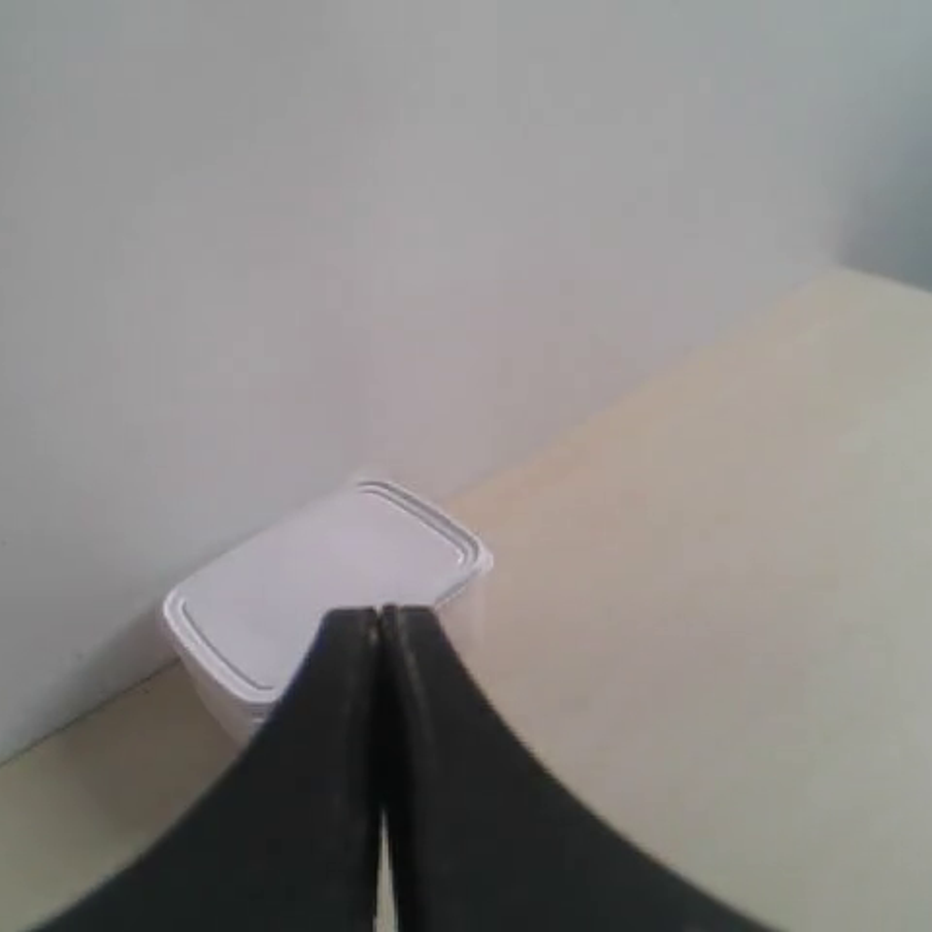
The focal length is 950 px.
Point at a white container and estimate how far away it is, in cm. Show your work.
Pixel: (241, 622)
Endpoints: (185, 664), (476, 539)
Size in the image = sqrt((476 - 185)^2 + (664 - 539)^2) = 317 px
Actual size ≈ 19.0 cm
Distance from the camera = focal length * actual size / size in the image = 950 * 19.0 / 317 = 56.9 cm
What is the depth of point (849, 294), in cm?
89.5
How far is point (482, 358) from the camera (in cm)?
67.8
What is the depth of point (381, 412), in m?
0.642
